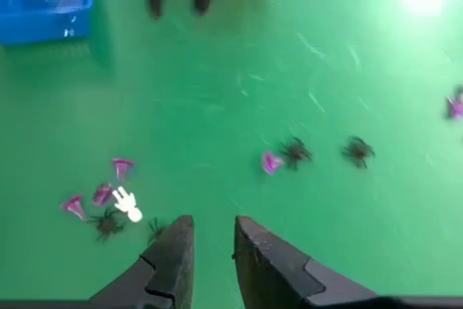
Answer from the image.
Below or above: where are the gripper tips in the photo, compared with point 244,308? The gripper tips appear above point 244,308 in the photo.
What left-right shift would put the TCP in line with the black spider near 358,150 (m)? Roughly 0.163 metres right for the black spider near 358,150.
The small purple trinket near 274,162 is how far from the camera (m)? It's roughly 0.326 metres from the lens.
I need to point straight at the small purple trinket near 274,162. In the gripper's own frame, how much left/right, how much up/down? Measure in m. The sideways and vertical offset from the gripper's axis to the small purple trinket near 274,162 is 0.072 metres right and 0.042 metres down.
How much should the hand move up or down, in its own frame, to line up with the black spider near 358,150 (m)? The gripper's vertical error to the black spider near 358,150, expressed in its own frame, is 0.035 metres down.
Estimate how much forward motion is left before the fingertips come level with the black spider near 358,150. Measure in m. The black spider near 358,150 is 0.231 metres ahead.
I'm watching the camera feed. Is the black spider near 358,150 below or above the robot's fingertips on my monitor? In the picture, the black spider near 358,150 is above the robot's fingertips.
